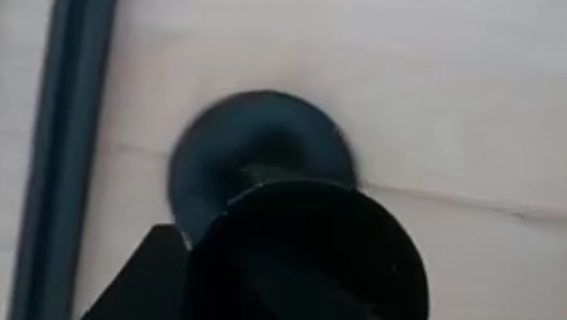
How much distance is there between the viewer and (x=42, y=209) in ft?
0.793

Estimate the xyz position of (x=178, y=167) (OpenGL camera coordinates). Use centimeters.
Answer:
(-3.7, -0.3, -24.8)

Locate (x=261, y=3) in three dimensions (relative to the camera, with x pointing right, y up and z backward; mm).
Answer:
(-8, 54, -247)

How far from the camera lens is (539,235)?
0.256m

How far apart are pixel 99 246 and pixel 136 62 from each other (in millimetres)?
69

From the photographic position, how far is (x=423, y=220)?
256 millimetres

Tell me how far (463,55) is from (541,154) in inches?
1.60

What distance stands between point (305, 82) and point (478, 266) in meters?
0.084

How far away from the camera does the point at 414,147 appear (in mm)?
253

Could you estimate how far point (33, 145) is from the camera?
238 mm

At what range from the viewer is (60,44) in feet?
0.764

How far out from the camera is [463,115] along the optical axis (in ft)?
0.826

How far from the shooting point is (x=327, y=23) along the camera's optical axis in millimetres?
248

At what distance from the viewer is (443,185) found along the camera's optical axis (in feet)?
0.835

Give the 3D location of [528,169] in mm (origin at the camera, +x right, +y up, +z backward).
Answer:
(78, -3, -254)

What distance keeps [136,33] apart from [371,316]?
190 millimetres

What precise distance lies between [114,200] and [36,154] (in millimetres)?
34

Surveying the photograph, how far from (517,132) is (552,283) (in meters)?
0.051
